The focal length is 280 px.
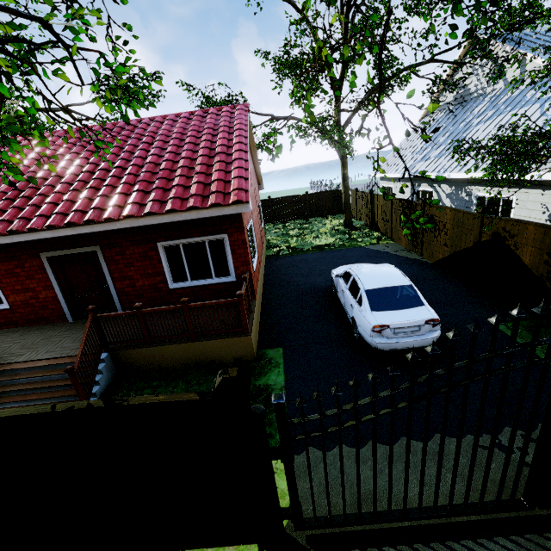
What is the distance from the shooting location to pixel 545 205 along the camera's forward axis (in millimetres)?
8242

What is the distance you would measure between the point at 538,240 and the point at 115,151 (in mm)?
12377

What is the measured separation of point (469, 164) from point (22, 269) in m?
16.0

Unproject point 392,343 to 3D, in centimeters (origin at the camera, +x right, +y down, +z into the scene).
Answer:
(252, 146, 596)

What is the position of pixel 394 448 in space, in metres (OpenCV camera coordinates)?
(1.90, 2.76, 4.39)

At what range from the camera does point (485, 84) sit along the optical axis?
13.6 metres

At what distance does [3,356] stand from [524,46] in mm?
21450

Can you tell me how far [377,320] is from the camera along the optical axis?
603 centimetres

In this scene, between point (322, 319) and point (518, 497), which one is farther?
point (322, 319)

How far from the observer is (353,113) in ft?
52.4

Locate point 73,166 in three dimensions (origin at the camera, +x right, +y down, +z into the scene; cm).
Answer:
(-647, -349, 883)

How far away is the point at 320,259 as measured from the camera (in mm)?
13703

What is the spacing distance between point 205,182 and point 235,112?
4820 millimetres

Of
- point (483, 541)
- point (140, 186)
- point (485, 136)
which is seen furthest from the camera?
point (485, 136)

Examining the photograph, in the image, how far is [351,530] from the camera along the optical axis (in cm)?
352

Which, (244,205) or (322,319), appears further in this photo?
(322,319)

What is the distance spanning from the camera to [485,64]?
1349 cm

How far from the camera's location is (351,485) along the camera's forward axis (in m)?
3.99

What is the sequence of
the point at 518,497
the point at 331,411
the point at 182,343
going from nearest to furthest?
the point at 331,411 → the point at 518,497 → the point at 182,343

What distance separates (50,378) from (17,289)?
3.64 metres

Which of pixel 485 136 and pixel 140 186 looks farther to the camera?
pixel 485 136

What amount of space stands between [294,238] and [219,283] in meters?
10.8

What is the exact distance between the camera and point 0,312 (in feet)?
27.9
